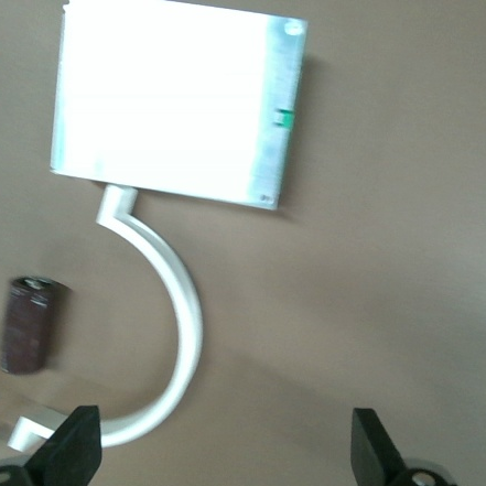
> If the white curved bracket slid into the dark brown cylinder located at [31, 322], which way would the dark brown cylinder located at [31, 322] get knocked from the camera's view, right or left?
left
> After mirroring the image horizontally, which of the two has the smaller x coordinate, the white curved bracket or the dark brown cylinder located at [31, 322]?
the white curved bracket
> Which side should I shove the flat silver metal plate located at [161, 106] from, right or left, so it slides out of the frame across the more distant side edge?
left
